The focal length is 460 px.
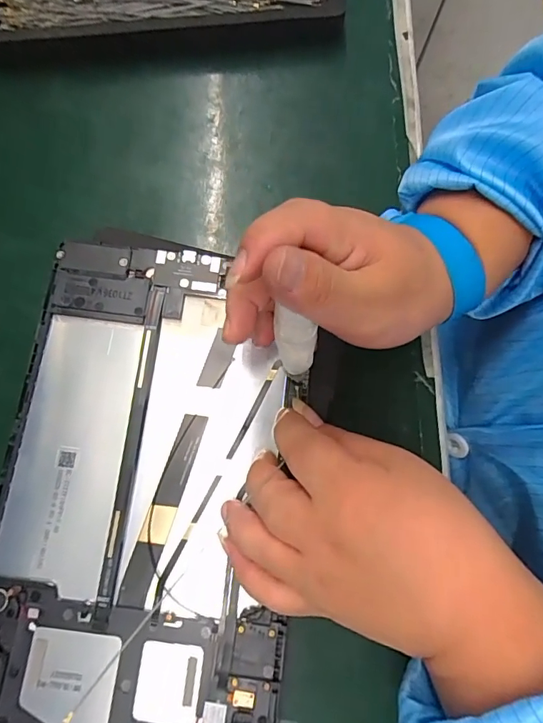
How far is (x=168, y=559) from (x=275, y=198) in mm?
220

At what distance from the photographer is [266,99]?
0.31 meters

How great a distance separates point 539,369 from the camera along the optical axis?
0.855 ft

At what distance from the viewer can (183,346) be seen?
0.26 metres

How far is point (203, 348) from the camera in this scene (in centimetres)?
25.6

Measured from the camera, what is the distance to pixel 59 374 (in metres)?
0.25

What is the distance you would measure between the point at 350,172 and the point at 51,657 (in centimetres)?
31.4

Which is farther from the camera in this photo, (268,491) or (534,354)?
(534,354)

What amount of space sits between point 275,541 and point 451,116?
22.2 cm

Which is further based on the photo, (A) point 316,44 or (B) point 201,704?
(A) point 316,44

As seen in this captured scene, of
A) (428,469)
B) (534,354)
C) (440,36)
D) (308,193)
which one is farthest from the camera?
(440,36)

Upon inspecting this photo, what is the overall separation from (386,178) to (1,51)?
0.27 metres

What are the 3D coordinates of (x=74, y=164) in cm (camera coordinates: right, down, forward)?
(-13.0, -13.0, 29.6)

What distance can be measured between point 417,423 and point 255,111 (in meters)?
0.23

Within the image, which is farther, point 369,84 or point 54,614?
point 369,84

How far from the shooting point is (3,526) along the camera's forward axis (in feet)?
0.78

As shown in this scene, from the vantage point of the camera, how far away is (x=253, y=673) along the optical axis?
0.23 m

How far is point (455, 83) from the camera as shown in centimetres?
126.7

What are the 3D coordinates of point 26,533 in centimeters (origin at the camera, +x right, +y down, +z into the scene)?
(-12.0, 8.3, 23.7)

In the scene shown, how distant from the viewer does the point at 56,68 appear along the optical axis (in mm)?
301

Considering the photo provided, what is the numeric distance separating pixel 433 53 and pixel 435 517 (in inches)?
58.11

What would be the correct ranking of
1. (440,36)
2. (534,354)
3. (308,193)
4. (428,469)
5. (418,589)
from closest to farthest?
(418,589) < (428,469) < (534,354) < (308,193) < (440,36)

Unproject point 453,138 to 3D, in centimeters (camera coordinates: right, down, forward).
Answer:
(9.0, -11.0, 22.0)
